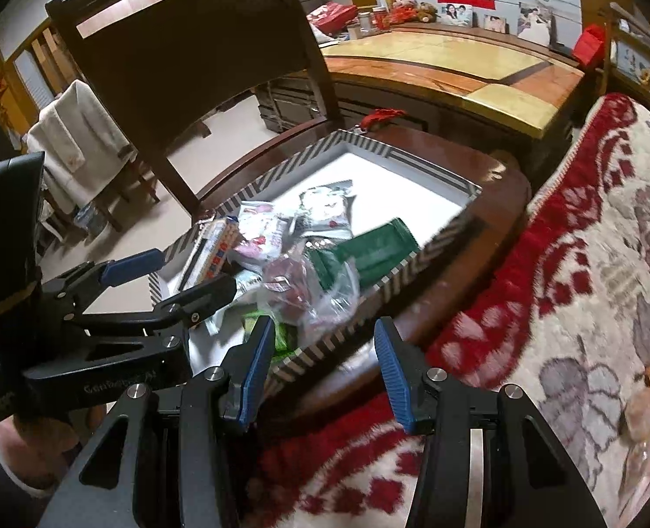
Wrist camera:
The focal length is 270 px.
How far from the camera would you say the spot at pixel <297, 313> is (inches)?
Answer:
7
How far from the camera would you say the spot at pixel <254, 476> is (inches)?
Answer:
7
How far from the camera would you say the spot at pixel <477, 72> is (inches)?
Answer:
18
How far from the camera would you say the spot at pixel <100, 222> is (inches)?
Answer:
54
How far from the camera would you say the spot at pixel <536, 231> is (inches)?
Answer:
9
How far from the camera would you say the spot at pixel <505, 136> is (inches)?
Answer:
15
